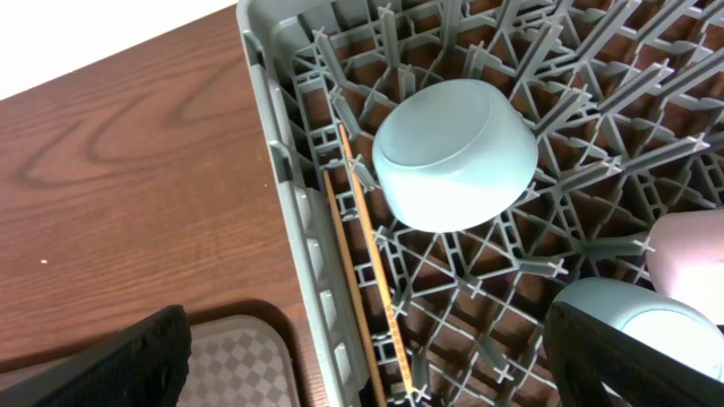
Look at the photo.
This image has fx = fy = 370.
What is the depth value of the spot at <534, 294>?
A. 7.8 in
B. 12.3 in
B
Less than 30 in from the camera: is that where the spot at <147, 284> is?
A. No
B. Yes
B
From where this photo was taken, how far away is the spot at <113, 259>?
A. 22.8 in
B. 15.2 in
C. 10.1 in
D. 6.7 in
B
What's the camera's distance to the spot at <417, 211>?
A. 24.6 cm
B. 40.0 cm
A
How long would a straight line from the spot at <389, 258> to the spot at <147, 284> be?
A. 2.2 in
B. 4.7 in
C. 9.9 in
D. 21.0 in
C
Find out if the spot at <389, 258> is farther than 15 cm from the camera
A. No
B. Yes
B
